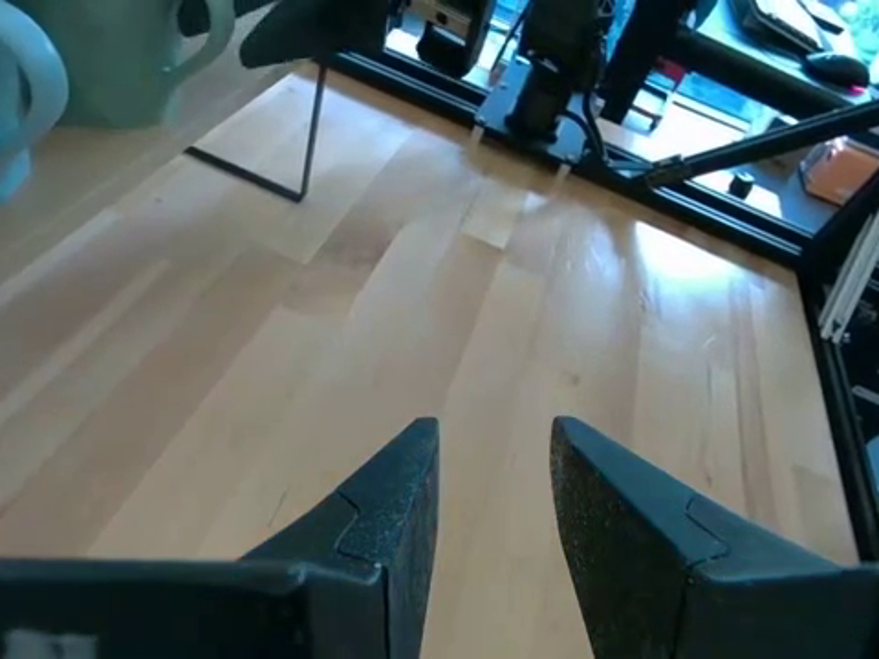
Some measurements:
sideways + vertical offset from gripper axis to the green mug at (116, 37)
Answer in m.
It's 0.146 m left and 0.089 m up in the gripper's frame.
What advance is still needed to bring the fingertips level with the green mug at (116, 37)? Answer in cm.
Around 17.9 cm forward.
